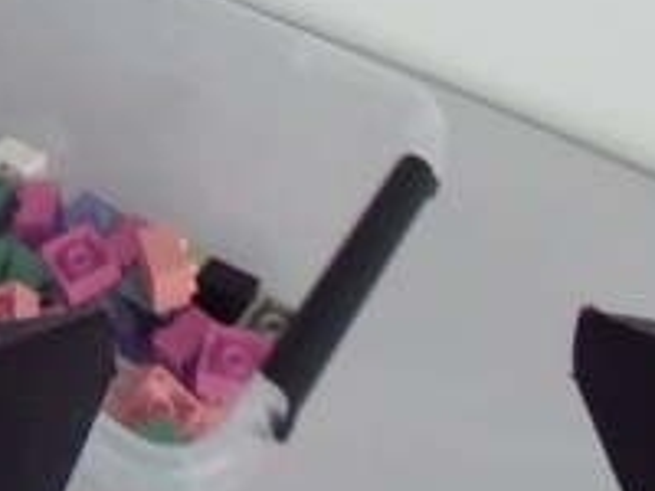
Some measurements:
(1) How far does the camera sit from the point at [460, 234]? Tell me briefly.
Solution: The depth is 48.8 centimeters.
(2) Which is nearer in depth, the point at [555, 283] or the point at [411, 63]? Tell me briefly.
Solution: The nearer one is the point at [555, 283].
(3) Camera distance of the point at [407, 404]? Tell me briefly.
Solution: Its depth is about 40.7 centimeters.
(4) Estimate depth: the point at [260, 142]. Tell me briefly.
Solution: 34.4 centimeters or so.
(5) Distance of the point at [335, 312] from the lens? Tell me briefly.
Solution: The point at [335, 312] sits about 22.4 centimeters away.
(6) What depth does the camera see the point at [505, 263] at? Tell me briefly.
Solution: The point at [505, 263] sits about 47.8 centimeters away.
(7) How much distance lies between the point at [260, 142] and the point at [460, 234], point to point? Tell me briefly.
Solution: Somewhere around 19.1 centimeters.
